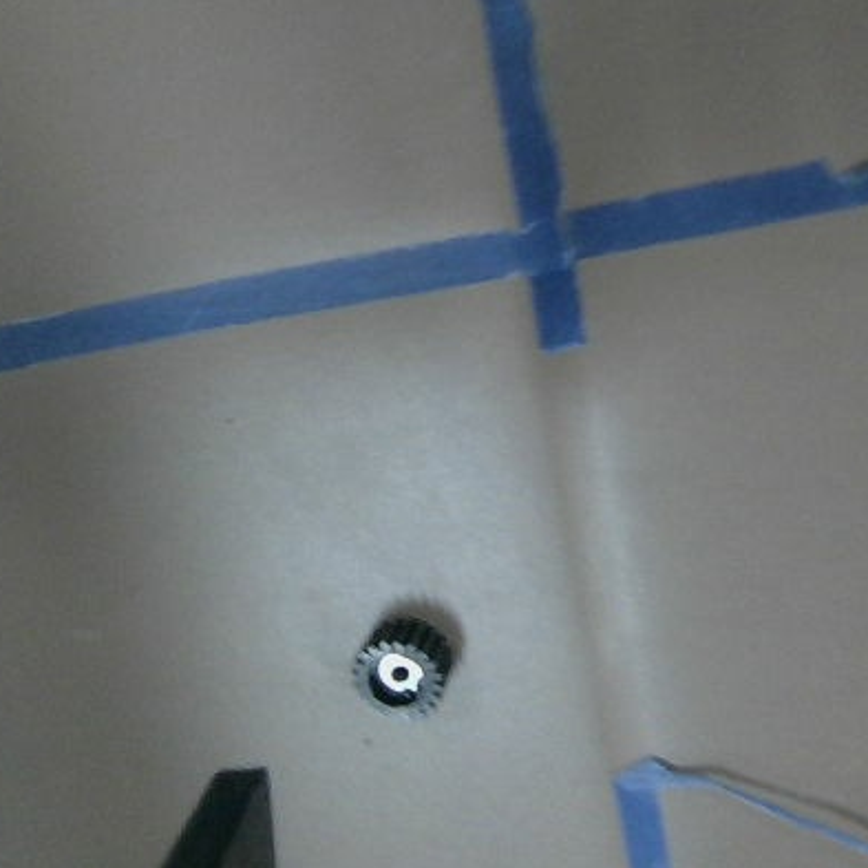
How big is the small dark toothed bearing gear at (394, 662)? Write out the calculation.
Physical size ≈ 2.0 cm
Endpoints: (362, 651), (445, 681)
Apparent size = √((445 − 362)² + (681 − 651)²) = 88 px
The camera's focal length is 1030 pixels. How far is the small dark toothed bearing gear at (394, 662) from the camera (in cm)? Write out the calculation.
Distance = focal length × physical size ÷ apparent size = 1030 × 2.0 ÷ 88 = 23.4 cm
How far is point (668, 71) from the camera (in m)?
0.193
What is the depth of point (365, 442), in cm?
22.6
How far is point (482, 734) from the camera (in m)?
0.245
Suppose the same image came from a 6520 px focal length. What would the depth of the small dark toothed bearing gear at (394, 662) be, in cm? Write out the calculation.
Distance = focal length × physical size ÷ apparent size = 6520 × 2.0 ÷ 88 = 148.2 cm
